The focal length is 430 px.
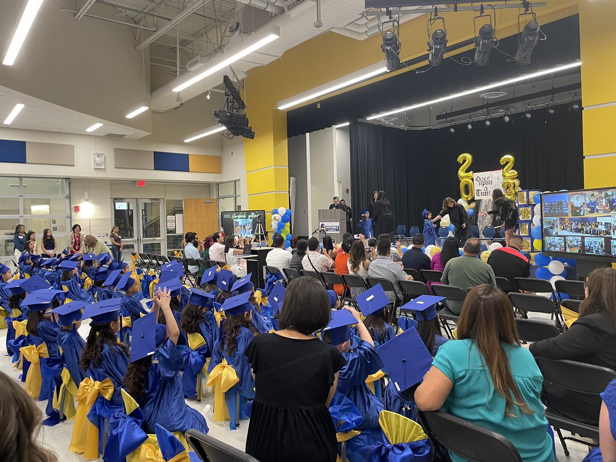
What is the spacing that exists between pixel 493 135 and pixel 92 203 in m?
13.1

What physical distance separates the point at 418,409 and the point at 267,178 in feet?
37.1

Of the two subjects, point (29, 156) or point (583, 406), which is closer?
point (583, 406)

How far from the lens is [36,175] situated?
38.3 feet

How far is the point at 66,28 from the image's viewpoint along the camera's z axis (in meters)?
8.66

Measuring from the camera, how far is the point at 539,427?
1557mm

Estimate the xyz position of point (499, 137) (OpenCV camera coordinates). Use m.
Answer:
(6.40, -3.13, 14.38)

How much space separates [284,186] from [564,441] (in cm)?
1055

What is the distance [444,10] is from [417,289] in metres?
3.59

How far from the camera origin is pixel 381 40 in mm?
8984

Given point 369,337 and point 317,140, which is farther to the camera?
point 317,140

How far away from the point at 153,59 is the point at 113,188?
164 inches

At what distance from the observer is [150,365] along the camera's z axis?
7.82ft

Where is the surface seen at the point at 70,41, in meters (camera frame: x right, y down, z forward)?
(-4.83, -3.85, 8.77)

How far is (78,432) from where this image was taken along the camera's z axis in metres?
2.75

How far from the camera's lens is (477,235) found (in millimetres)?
12055

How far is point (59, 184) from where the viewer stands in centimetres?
1260

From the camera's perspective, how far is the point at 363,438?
2049 millimetres

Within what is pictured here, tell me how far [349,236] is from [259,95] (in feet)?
24.0

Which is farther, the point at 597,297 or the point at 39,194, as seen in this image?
the point at 39,194

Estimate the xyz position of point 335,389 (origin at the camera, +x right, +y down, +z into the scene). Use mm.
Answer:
(111, 640, 1742)

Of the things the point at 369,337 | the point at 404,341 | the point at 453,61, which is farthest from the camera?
the point at 453,61

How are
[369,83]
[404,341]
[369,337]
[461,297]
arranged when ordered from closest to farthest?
[404,341] → [369,337] → [461,297] → [369,83]
